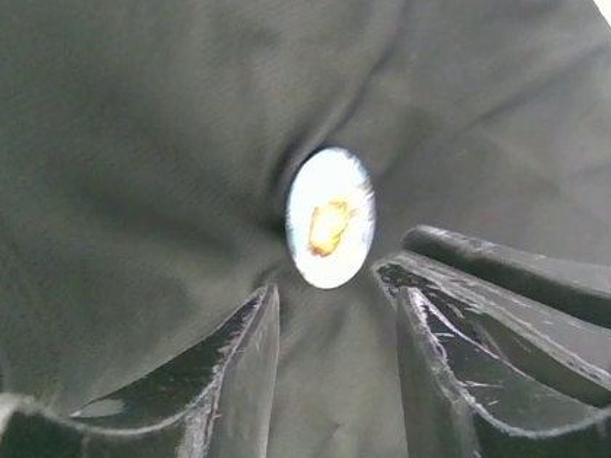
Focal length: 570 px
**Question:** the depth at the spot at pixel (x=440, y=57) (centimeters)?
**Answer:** About 20.2 cm

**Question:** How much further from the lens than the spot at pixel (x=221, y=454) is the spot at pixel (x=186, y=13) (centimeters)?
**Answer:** About 5.8 cm

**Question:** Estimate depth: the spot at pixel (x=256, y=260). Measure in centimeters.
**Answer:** About 17.2 cm

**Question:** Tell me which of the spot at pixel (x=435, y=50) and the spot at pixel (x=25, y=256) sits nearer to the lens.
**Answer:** The spot at pixel (x=25, y=256)

